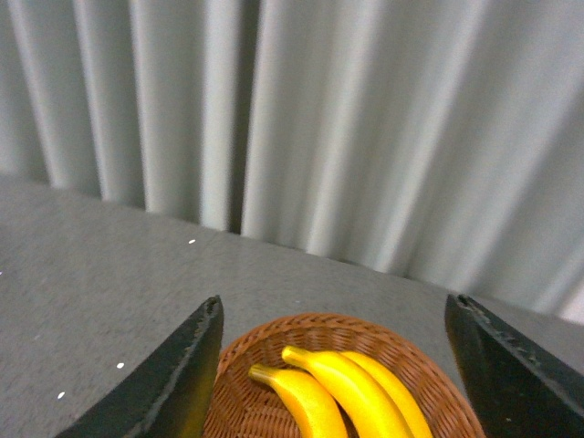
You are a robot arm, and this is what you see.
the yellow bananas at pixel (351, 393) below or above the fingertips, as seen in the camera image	Below
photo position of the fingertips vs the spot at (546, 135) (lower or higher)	Lower
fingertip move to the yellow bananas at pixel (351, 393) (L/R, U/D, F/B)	Right by 4.5 cm / down by 22.8 cm / forward by 13.1 cm
